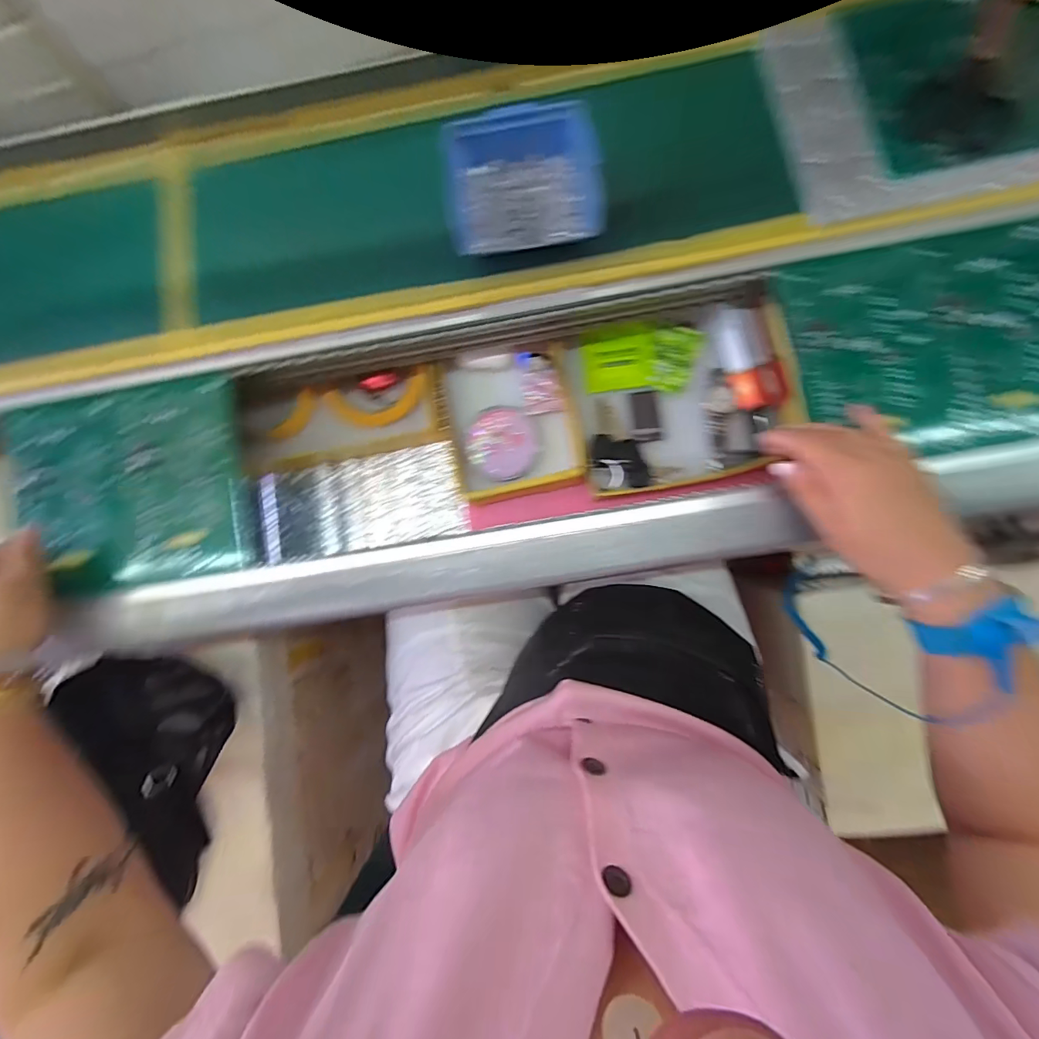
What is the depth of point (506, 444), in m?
0.434
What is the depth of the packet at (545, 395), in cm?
44.5
